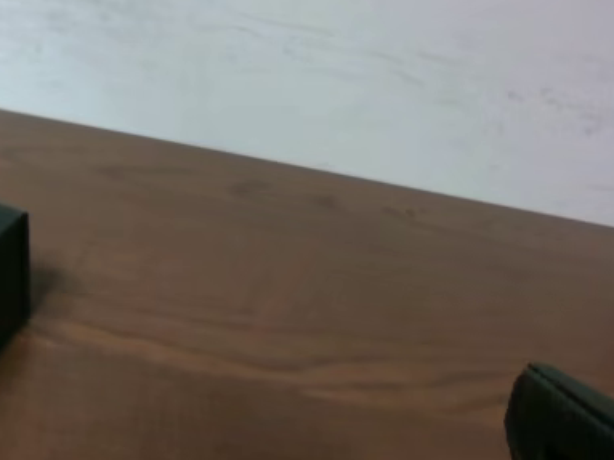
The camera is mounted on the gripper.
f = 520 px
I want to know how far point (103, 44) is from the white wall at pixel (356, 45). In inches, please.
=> The distance is about 10.6 inches.
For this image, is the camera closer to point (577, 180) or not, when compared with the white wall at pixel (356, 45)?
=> No
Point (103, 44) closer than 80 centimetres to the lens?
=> Yes
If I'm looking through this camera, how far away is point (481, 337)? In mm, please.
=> Point (481, 337) sits about 427 millimetres away.
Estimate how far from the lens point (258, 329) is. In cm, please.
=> Point (258, 329) sits about 36.4 centimetres away.
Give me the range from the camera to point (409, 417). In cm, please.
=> It's about 33.6 centimetres away.
